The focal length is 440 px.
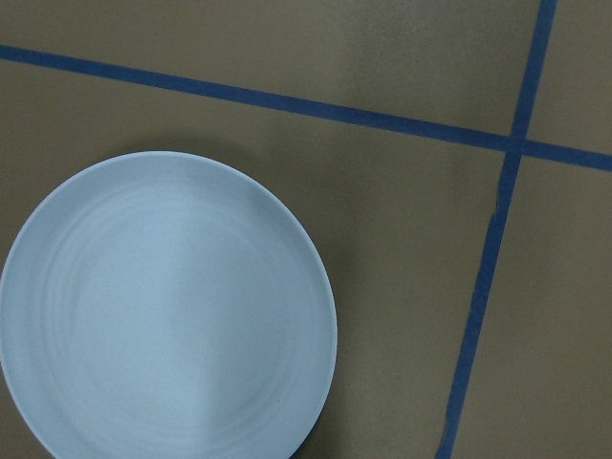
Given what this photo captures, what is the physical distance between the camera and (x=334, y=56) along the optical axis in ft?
0.950

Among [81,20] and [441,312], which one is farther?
[81,20]

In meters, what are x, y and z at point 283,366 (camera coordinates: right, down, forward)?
(-0.016, 0.091, 0.290)

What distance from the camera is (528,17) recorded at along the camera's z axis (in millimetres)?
275

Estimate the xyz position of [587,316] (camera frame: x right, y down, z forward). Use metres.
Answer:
(0.177, 0.056, 0.279)

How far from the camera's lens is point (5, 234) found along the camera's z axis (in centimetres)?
32.2

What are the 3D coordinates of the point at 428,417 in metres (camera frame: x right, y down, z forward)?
(0.080, 0.125, 0.291)

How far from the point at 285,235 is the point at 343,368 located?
0.100 meters

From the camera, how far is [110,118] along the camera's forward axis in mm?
309

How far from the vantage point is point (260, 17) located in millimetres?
294

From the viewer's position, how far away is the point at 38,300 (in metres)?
0.298

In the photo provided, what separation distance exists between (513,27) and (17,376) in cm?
39.3

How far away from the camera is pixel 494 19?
27.7cm

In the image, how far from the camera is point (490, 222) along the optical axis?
0.926 ft

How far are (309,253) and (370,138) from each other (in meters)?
0.087

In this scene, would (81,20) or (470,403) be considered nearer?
(470,403)

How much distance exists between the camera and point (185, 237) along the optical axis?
29.8cm

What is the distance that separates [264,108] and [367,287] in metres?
0.138

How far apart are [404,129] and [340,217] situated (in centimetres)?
7.0

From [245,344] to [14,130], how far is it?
22.6cm
